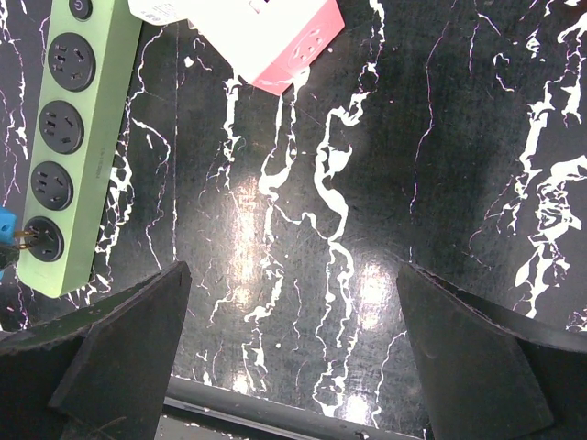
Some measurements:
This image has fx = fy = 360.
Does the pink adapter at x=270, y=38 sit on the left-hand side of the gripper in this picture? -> Yes
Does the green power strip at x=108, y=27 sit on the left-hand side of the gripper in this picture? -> Yes
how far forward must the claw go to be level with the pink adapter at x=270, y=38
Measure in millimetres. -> Roughly 101 millimetres.
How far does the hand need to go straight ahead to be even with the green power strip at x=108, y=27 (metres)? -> Something like 0.161 metres.
